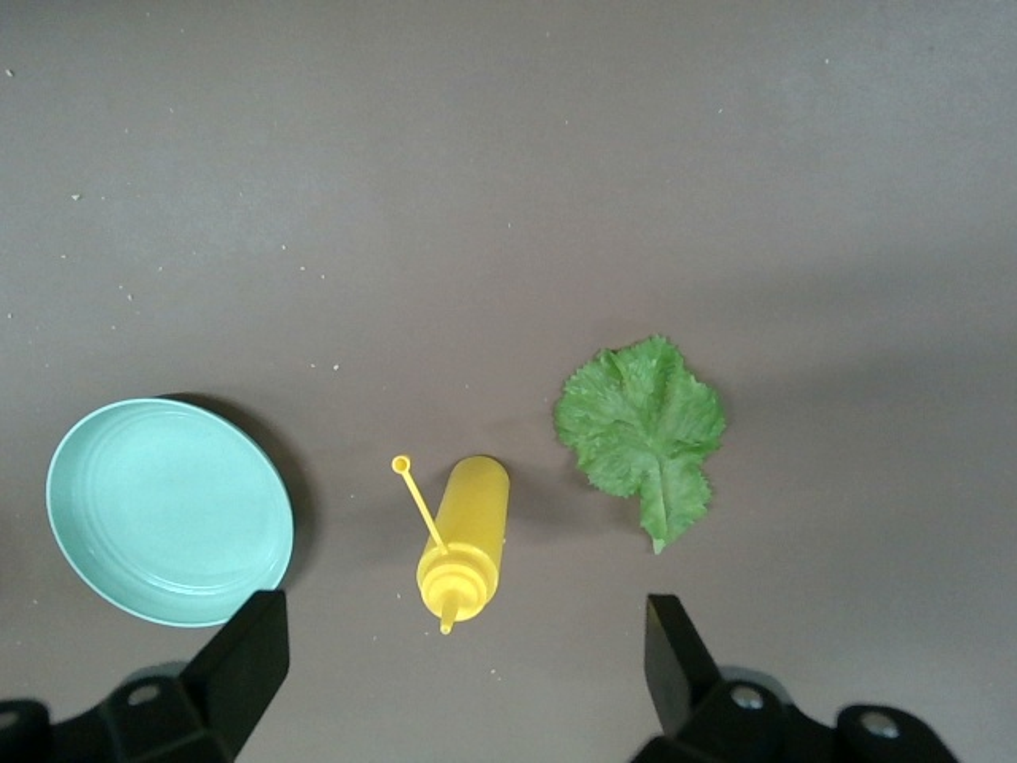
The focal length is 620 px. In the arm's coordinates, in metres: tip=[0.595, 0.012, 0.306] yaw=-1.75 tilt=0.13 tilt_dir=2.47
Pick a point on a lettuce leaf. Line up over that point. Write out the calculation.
Lettuce leaf: at (641, 425)
Where the gripper would land: (518, 370)
Offset right in the picture ≈ 0.090 m
Offset up in the picture ≈ -0.039 m
Picture right, in the arm's axes = (cos(yaw), sin(yaw)) = (cos(-1.75), sin(-1.75)) = (-0.178, -0.984)
Picture up, in the arm's axes = (-sin(yaw), cos(yaw)) = (0.984, -0.178)
Move = offset right * picture right + offset up * picture up = 0.090 * (-0.178, -0.984) + (-0.039) * (0.984, -0.178) = (-0.054, -0.082) m
Goal = tip + move = (0.595, 0.012) + (-0.054, -0.082) = (0.541, -0.070) m
Distance to move = sqrt((-0.054)^2 + (-0.082)^2) = 0.098 m
Lined up before moving (within 0.02 m)? 0.098 >= 0.02, so no
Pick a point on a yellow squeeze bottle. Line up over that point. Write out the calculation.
Yellow squeeze bottle: at (461, 560)
Where the gripper would land: (518, 370)
Offset right in the picture ≈ -0.028 m
Offset up in the picture ≈ -0.078 m
Picture right, in the arm's axes = (cos(yaw), sin(yaw)) = (cos(-1.75), sin(-1.75)) = (-0.178, -0.984)
Picture up, in the arm's axes = (-sin(yaw), cos(yaw)) = (0.984, -0.178)
Move = offset right * picture right + offset up * picture up = -0.028 * (-0.178, -0.984) + (-0.078) * (0.984, -0.178) = (-0.072, 0.041) m
Goal = tip + move = (0.595, 0.012) + (-0.072, 0.041) = (0.523, 0.053) m
Distance to move = sqrt((-0.072)^2 + 0.041^2) = 0.083 m
Lined up before moving (within 0.02 m)? 0.083 >= 0.02, so no
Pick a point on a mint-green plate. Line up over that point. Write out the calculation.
Mint-green plate: at (170, 517)
Where the gripper would land: (518, 370)
Offset right in the picture ≈ -0.290 m
Offset up in the picture ≈ -0.123 m
Picture right, in the arm's axes = (cos(yaw), sin(yaw)) = (cos(-1.75), sin(-1.75)) = (-0.178, -0.984)
Picture up, in the arm's axes = (-sin(yaw), cos(yaw)) = (0.984, -0.178)
Move = offset right * picture right + offset up * picture up = -0.290 * (-0.178, -0.984) + (-0.123) * (0.984, -0.178) = (-0.069, 0.307) m
Goal = tip + move = (0.595, 0.012) + (-0.069, 0.307) = (0.526, 0.319) m
Distance to move = sqrt((-0.069)^2 + 0.307^2) = 0.315 m
Lined up before moving (within 0.02 m)? 0.315 >= 0.02, so no
